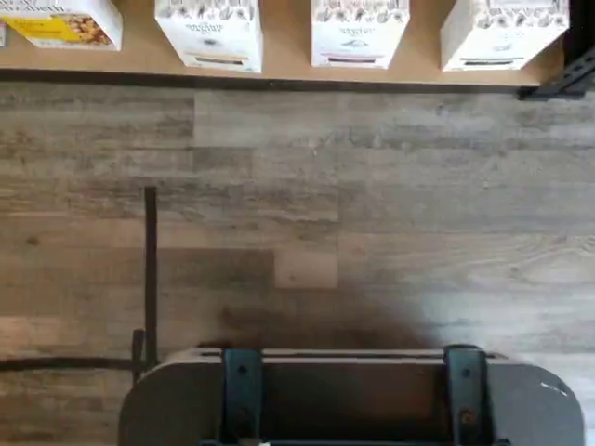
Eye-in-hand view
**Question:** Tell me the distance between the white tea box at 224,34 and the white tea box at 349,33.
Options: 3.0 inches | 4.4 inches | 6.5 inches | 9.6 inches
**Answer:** 6.5 inches

